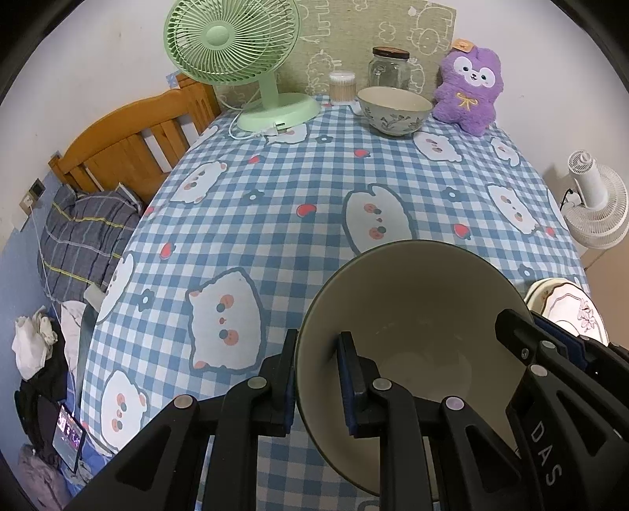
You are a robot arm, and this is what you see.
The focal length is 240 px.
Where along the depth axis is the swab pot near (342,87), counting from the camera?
0.373 m.

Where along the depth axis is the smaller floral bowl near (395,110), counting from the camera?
0.271 m.

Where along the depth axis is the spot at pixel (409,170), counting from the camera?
0.300 m.

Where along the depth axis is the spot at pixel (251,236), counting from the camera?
0.260 m.

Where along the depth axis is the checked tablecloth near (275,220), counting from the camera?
0.268 m.

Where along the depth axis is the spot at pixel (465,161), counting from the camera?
0.309 m.

